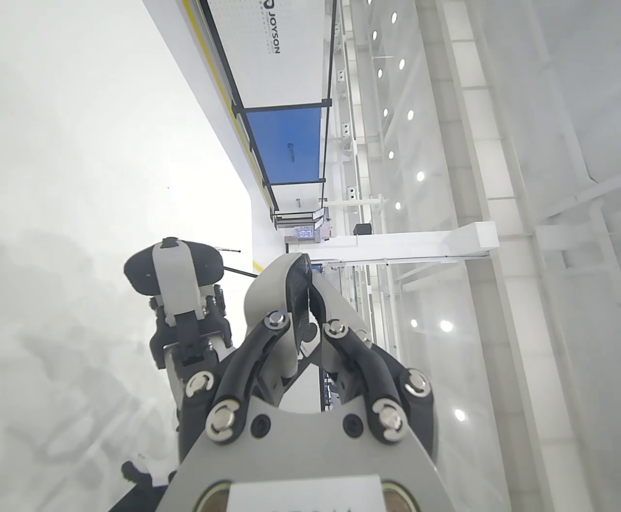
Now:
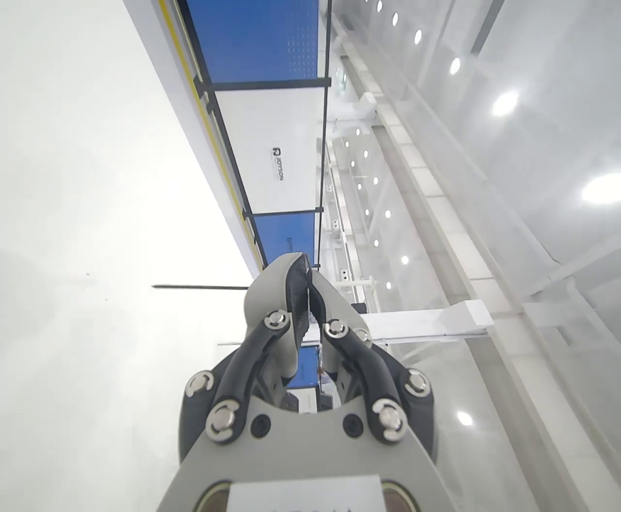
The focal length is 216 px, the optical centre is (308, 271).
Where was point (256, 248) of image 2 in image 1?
[253, 157]
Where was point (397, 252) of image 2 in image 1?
[413, 166]
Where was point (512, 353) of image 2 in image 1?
[509, 275]
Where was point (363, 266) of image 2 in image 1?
[373, 183]
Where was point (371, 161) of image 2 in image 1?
[399, 30]
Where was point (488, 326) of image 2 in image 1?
[492, 248]
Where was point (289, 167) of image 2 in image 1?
[287, 33]
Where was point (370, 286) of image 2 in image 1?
[378, 206]
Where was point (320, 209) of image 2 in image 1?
[327, 102]
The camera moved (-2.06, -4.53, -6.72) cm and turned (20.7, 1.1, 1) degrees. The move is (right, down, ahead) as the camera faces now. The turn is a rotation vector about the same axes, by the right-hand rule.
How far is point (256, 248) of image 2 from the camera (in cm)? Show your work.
In image 1: (253, 157)
Lens distortion: small
Corrected for the turn = (253, 157) rotated by (-20.7, -1.1, -1) degrees = (254, 245)
Shift in y = 245 − 248 = -3 px, too small to triangulate
Depth by eye ≈ 345.4 cm
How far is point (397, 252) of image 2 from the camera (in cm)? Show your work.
In image 1: (413, 166)
Lens distortion: small
Corrected for the turn = (413, 166) rotated by (-20.7, -1.1, -1) degrees = (397, 250)
Shift in y = 250 − 252 = -2 px, too small to triangulate
Depth by eye ≈ 528.4 cm
